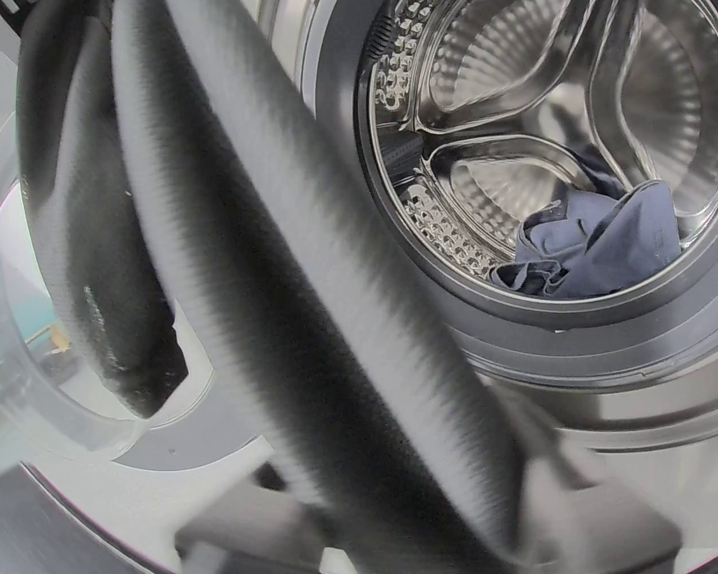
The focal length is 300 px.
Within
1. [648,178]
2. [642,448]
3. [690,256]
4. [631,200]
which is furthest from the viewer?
[648,178]

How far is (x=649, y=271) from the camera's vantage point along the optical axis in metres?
0.182

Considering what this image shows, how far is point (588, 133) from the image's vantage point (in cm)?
26.3

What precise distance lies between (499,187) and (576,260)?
229 mm

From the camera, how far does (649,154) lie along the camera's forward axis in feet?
0.748

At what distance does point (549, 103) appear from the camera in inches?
11.15

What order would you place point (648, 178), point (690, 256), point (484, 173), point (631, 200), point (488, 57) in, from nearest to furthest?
1. point (690, 256)
2. point (631, 200)
3. point (648, 178)
4. point (488, 57)
5. point (484, 173)

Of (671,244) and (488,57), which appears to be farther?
(488,57)

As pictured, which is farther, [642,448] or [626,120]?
[626,120]

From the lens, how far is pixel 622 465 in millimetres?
161

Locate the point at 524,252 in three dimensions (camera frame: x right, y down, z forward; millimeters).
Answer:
(178, -33, 286)

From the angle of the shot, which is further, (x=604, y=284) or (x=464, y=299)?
(x=464, y=299)

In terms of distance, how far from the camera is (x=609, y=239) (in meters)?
0.196

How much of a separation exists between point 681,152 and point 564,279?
258mm

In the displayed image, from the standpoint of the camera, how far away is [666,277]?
0.449 ft

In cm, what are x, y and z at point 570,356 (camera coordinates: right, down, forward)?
(13.8, 5.3, 16.7)

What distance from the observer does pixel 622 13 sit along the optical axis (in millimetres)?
160

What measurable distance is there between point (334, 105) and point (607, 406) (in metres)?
0.311

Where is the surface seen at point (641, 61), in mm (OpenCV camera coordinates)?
(324, -258, 178)

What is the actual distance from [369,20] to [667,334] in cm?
29.5

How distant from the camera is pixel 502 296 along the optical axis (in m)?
0.253

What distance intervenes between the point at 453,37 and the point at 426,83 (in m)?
0.089

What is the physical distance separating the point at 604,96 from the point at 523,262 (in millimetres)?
238
